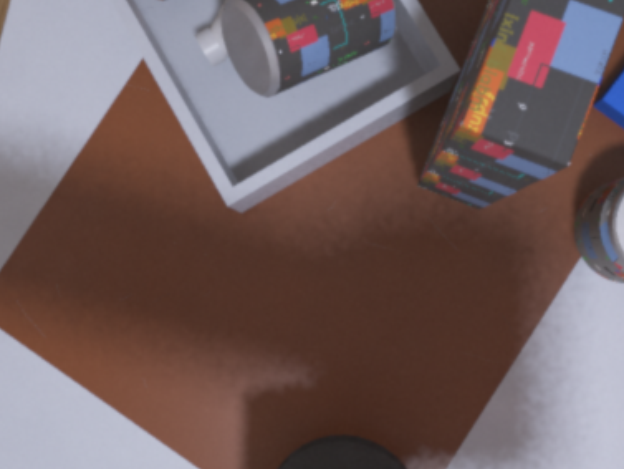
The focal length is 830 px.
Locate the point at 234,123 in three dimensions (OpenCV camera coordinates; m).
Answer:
(-0.065, -0.093, 0.693)

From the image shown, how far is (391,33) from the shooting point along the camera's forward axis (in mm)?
604

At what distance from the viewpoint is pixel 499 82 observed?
0.396 m

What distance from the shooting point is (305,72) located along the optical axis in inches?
22.66

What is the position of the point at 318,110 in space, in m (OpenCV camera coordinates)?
(0.006, -0.104, 0.690)

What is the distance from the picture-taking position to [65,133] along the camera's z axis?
2.310 ft

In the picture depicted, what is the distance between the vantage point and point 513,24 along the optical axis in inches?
15.60

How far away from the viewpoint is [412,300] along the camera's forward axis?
682 millimetres

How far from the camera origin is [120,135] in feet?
2.300

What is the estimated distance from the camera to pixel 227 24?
585 millimetres

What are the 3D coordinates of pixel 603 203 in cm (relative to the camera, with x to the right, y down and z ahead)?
(21.1, -2.3, 60.4)

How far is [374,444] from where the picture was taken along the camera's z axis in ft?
2.179
